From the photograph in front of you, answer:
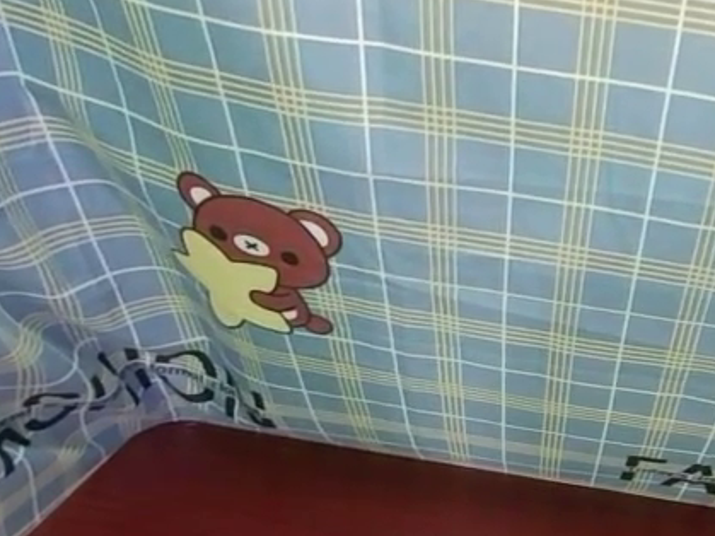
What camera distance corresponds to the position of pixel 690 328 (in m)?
0.474

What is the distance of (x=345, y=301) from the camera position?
22.32 inches

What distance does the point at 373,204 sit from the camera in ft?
1.640

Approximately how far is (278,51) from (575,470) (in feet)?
1.359

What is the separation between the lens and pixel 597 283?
1.571 feet

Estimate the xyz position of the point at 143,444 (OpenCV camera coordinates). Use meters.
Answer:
(-0.189, 0.182, 0.808)

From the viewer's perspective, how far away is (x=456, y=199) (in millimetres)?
481

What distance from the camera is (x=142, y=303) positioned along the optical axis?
2.288 ft

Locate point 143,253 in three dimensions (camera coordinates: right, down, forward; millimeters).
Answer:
(-148, -7, 675)

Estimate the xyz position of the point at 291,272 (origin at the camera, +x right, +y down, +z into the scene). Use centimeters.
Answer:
(-4.0, 0.5, 56.9)

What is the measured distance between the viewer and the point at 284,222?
1.775 ft

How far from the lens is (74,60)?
56.5cm

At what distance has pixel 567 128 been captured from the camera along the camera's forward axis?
1.418ft
